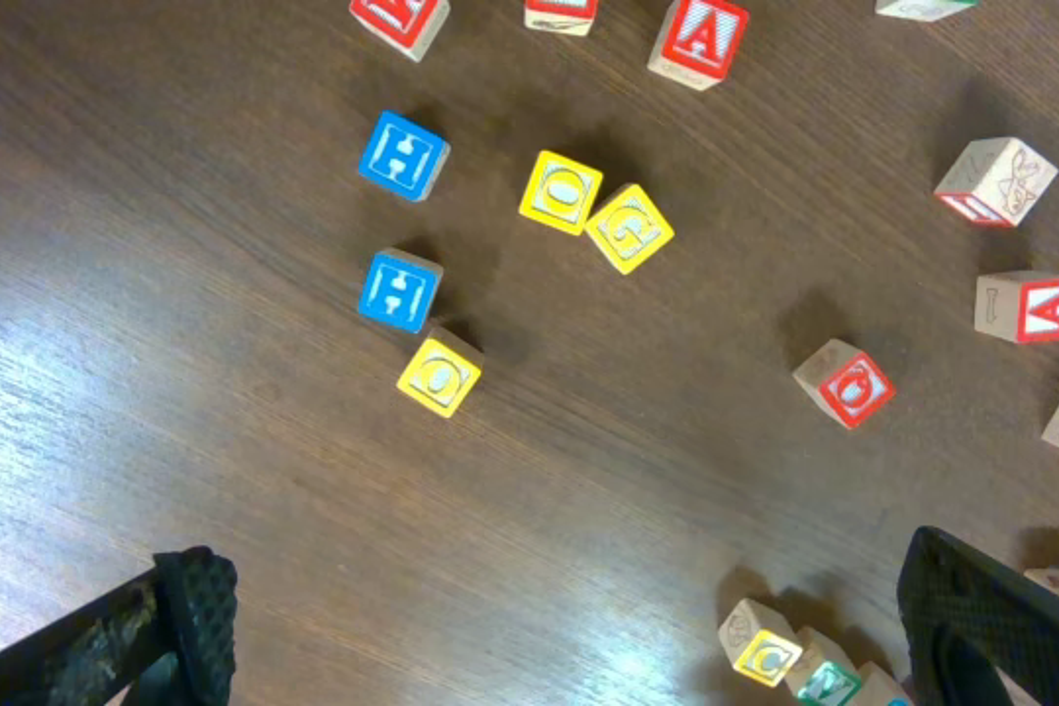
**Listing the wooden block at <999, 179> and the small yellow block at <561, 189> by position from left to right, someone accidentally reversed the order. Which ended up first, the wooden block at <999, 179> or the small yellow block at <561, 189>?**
The wooden block

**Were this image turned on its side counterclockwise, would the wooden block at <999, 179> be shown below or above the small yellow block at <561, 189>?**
Above

